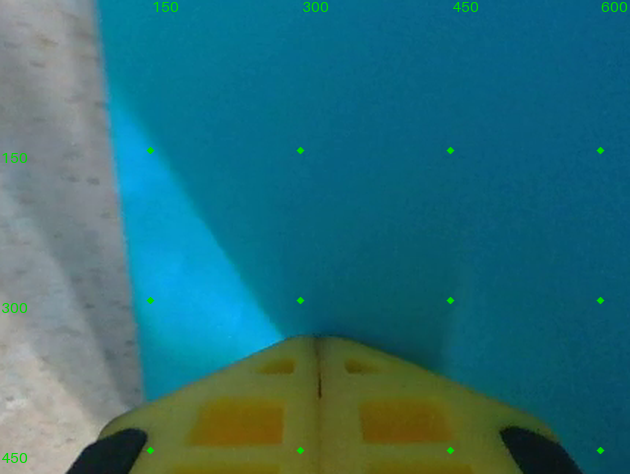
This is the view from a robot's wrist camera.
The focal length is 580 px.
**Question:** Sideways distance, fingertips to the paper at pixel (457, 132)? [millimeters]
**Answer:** right 16 mm

